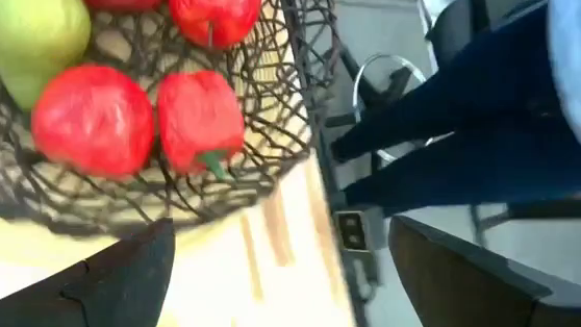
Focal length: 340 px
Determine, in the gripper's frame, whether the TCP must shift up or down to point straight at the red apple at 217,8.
up
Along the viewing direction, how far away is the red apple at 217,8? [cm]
around 27.3 centimeters
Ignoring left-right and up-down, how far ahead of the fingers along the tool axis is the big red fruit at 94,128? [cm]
around 12.7 centimeters
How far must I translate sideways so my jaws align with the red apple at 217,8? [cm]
3.8 centimeters to the left
